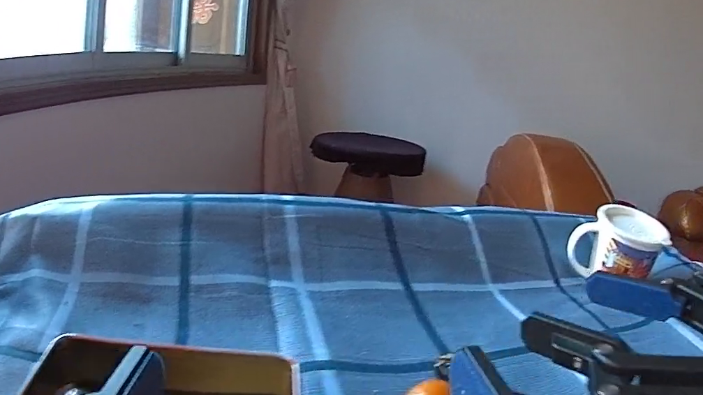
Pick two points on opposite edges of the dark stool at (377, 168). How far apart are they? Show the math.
Physical span ≈ 51.3 cm
Opposite edges: (320, 160), (421, 174)
Span in the image = √((421 − 320)² + (174 − 160)²) = 102 px
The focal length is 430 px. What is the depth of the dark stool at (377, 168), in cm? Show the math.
Depth = focal length × physical span / span in the image = 430 × 51.3 / 102 = 216.3 cm
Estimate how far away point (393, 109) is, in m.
2.446
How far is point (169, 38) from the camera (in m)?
1.667
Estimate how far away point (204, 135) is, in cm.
191.9
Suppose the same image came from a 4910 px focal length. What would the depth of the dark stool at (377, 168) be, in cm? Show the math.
Depth = focal length × physical span / span in the image = 4910 × 51.3 / 102 = 2469.4 cm
